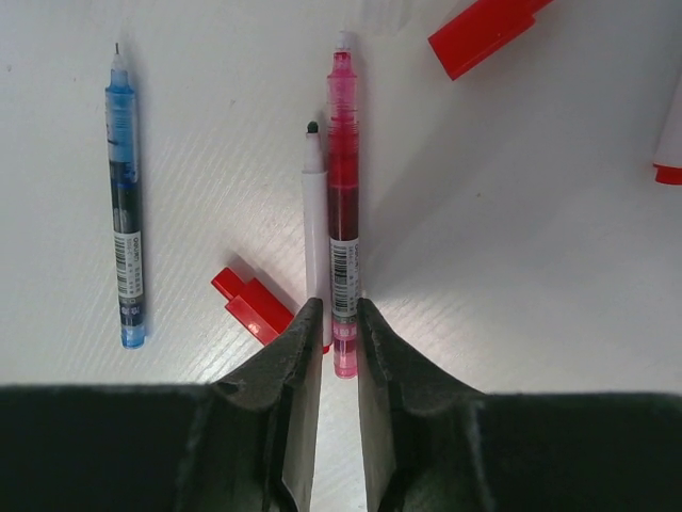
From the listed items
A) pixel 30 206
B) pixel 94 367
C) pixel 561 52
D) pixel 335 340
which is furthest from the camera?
pixel 94 367

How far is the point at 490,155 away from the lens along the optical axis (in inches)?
4.96

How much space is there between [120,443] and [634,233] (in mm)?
143

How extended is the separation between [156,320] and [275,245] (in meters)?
0.073

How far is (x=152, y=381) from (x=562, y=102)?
20.4cm

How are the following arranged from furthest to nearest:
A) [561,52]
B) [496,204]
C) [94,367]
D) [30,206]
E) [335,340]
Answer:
[94,367]
[30,206]
[335,340]
[496,204]
[561,52]

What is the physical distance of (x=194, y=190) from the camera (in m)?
0.153

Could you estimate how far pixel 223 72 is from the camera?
13.3 centimetres

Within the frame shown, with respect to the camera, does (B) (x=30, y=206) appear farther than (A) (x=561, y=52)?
Yes

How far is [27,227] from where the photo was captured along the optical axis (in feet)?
0.588

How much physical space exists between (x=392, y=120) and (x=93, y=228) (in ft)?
0.428

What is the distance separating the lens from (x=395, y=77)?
0.123 m

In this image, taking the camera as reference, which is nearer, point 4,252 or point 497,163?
point 497,163

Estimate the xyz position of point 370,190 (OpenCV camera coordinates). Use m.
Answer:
(0.009, -0.022, 0.138)

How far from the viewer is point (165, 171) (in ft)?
0.500

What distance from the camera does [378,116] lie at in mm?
128

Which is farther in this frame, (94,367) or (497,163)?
(94,367)

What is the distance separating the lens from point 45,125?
0.512ft

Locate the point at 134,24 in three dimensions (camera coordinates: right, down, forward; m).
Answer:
(-0.068, -0.075, 0.133)

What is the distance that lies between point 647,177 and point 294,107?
107 millimetres

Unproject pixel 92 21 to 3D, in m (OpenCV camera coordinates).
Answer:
(-0.083, -0.077, 0.136)

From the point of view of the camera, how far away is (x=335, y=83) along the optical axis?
12.3cm

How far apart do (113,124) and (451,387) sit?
0.139m
